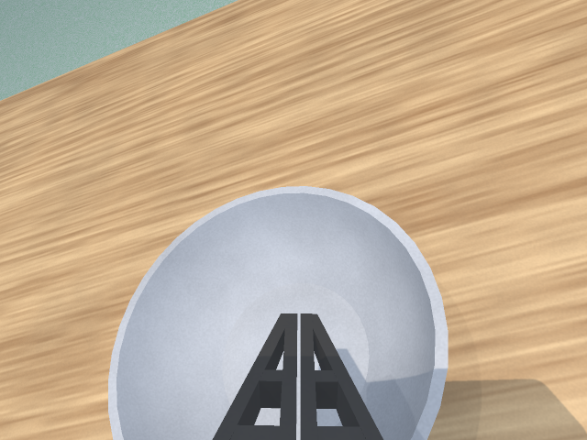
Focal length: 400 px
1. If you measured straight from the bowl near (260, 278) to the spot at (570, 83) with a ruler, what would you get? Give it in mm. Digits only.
152
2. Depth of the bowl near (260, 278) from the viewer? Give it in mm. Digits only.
156
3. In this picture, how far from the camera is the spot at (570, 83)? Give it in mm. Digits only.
167
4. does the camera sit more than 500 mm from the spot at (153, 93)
No
